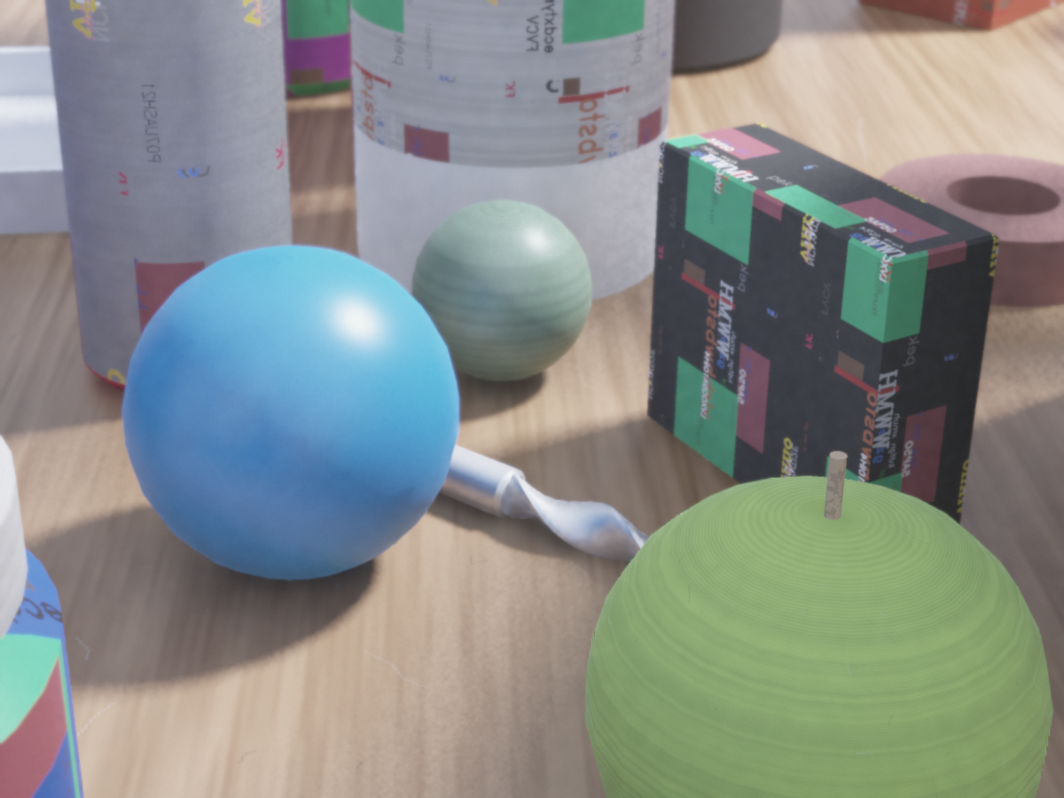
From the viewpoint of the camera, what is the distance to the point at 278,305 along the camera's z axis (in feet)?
1.132

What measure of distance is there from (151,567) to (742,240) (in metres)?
0.141

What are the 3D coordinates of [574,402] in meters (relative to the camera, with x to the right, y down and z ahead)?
(0.010, 0.001, 0.450)

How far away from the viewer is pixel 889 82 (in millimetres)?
685

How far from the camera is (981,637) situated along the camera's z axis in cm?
26.3

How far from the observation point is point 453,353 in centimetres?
44.4

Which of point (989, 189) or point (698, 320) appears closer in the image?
point (698, 320)

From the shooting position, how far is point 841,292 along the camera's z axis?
0.367m

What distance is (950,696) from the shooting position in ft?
0.843

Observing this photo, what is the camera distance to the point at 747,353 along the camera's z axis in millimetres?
400

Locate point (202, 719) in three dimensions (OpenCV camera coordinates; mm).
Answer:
(-60, 58, 336)

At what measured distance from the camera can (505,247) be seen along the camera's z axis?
43.5 centimetres

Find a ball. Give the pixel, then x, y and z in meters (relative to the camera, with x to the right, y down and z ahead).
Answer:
[291,412], at (-0.044, 0.003, 0.339)

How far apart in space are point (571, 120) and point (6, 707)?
31.8 cm

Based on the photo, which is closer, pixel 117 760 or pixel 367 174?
pixel 117 760

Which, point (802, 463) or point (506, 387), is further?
point (506, 387)

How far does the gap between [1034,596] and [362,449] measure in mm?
141

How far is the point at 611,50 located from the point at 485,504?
0.140 metres
